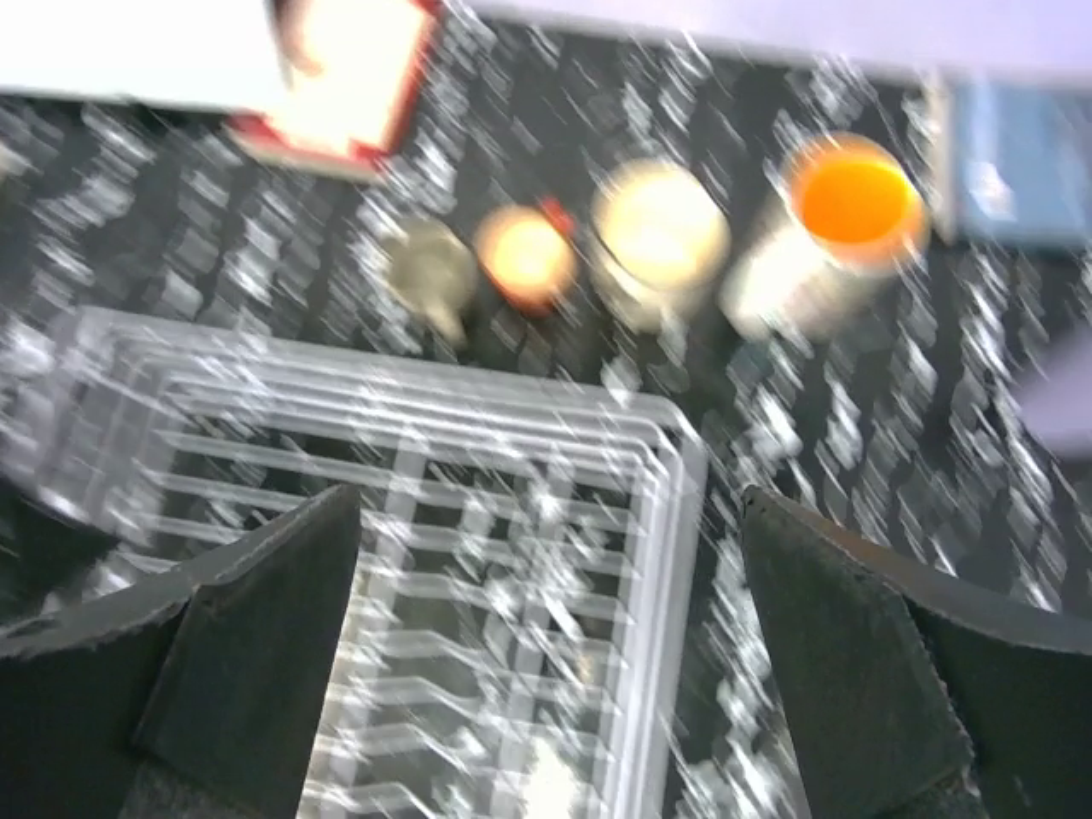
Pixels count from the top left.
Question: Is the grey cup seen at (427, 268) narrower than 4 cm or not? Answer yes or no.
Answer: no

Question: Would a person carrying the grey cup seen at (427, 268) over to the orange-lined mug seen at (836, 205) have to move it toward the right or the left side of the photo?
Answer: right

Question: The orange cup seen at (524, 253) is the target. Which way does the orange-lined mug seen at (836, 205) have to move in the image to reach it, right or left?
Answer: left

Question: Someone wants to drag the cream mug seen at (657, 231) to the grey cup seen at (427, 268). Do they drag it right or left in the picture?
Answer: left

